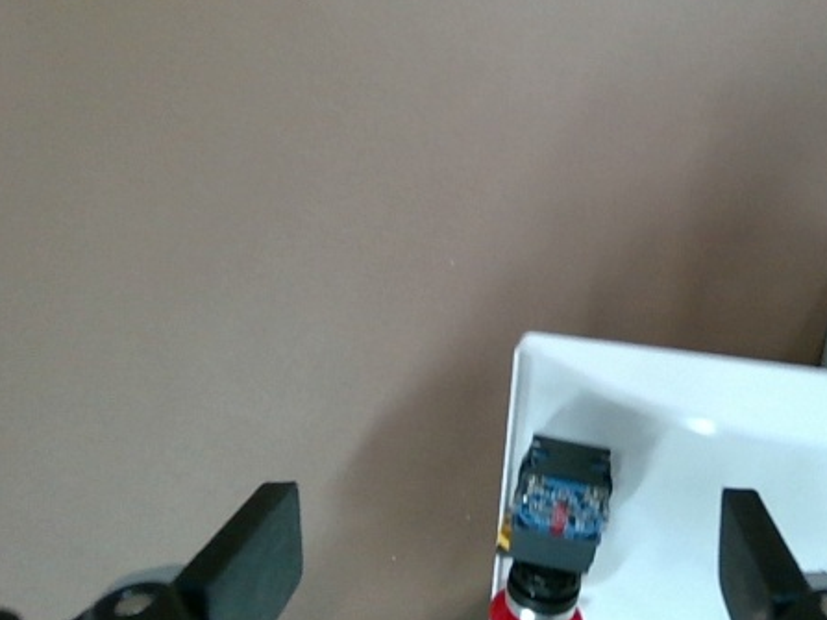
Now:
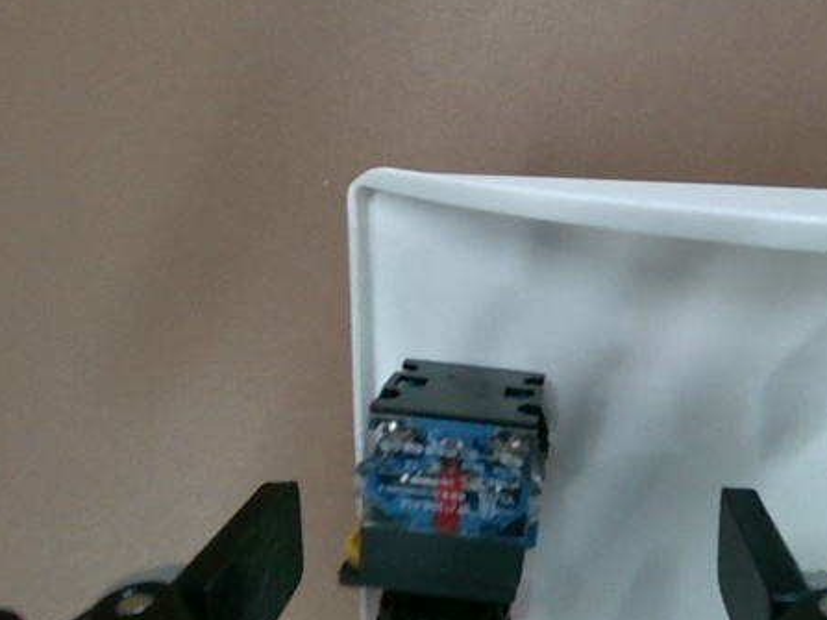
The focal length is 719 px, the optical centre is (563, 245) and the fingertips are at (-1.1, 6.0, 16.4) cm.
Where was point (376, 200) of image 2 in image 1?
[529, 359]
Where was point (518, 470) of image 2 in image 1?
[597, 509]
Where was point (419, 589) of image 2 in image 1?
[538, 562]
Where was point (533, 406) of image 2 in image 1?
[605, 471]
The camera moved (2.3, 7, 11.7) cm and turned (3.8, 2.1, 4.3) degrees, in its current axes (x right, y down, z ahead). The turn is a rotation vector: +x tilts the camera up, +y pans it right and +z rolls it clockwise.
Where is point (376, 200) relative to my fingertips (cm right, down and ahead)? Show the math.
Match in image 1: (529, 359)
Lens distortion: small
Corrected for the turn = (529, 359) rotated by (-3.8, -2.1, -4.3) degrees = (513, 412)
Shift in y = 412 - 200 = 212 px
Pixels from centre = 412 - 245 = 167 px
Depth = (focal length * move down - pixels from centre * move ahead) / shift = (719 * 7 - 167 * 11.7) / 212 = (5033 - 1953.9) / 212 = 3079.1 / 212 = 14.5 cm
Right of the camera = (x - centre x) * depth / focal length = (376 - 563) * 14.5 / 719 = -3.8 cm
Down from the camera = (y - centre y) * depth / focal length = (200 - 245) * 14.5 / 719 = -0.9 cm
From the fingertips = (right, down, depth) - fingertips = (-3.8, -0.9, 14.5) - (-1.1, 6.0, 16.4) = (-2.7, -6.9, -1.9) cm
Between the fingers? no
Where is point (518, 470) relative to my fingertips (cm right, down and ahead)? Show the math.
Match in image 1: (597, 509)
Lens distortion: small
Corrected for the turn = (597, 509) rotated by (-3.8, -2.1, -4.3) degrees = (593, 562)
Shift in y = 562 - 470 = 92 px
Pixels from centre = 562 - 245 = 317 px
Depth = (focal length * move down - pixels from centre * move ahead) / shift = (719 * 7 - 317 * 11.7) / 92 = (5033 - 3708.9) / 92 = 1324.1 / 92 = 14.4 cm
Right of the camera = (x - centre x) * depth / focal length = (518 - 563) * 14.4 / 719 = -0.9 cm
Down from the camera = (y - centre y) * depth / focal length = (470 - 245) * 14.4 / 719 = 4.5 cm
From the fingertips = (right, down, depth) - fingertips = (-0.9, 4.5, 14.4) - (-1.1, 6.0, 16.4) = (0.2, -1.5, -2.0) cm
Between the fingers? maybe
